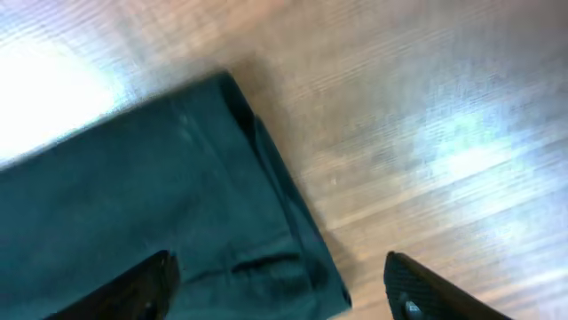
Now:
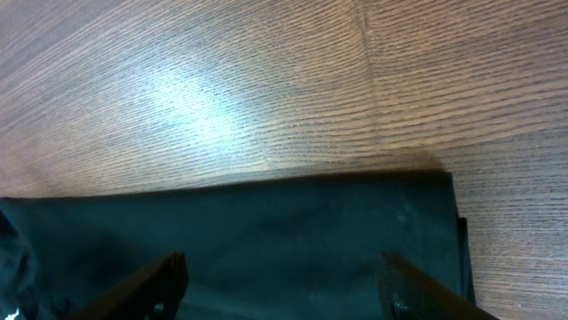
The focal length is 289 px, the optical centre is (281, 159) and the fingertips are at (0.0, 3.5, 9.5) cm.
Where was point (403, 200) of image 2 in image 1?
[177, 113]
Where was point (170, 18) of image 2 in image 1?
out of view
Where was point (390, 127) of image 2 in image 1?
[146, 33]
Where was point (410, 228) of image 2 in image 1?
[199, 142]
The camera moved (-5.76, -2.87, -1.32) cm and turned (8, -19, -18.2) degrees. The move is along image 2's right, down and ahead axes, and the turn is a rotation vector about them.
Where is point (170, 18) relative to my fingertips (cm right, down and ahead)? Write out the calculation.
In image 1: out of view, so can't triangulate
Estimated depth ~ 20.4 cm
Right of the camera = (x - centre x) * depth / focal length = (170 - 281) * 20.4 / 289 = -7.8 cm
Down from the camera = (y - centre y) * depth / focal length = (18 - 159) * 20.4 / 289 = -10.0 cm
From the fingertips = (right, down, depth) - fingertips = (-7.8, -10.0, 20.4) - (0.0, 3.5, 9.5) = (-7.8, -13.5, 10.9) cm
Between the fingers? no
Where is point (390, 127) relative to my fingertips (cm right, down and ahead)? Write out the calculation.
In image 1: (146, 33)
Lens distortion: small
With the camera's turn undone = (146, 33) rotated by (-8, 19, 18.2) degrees = (287, 68)
Disparity in x = 287 - 390 = -103 px
Pixels from centre = 287 - 281 = 6 px
Depth = (focal length * move right - pixels from centre * move ahead) / disparity = (289 * (-5.76) - 6 * (-1.32)) / (-103) = (-1664.64 - (-7.92)) / (-103) = -1656.72 / (-103) = 16.1 cm
Right of the camera = (x - centre x) * depth / focal length = (390 - 281) * 16.1 / 289 = 6.1 cm
Down from the camera = (y - centre y) * depth / focal length = (127 - 159) * 16.1 / 289 = -1.8 cm
From the fingertips = (right, down, depth) - fingertips = (6.1, -1.8, 16.1) - (0.0, 3.5, 9.5) = (6.1, -5.3, 6.6) cm
Between the fingers? no
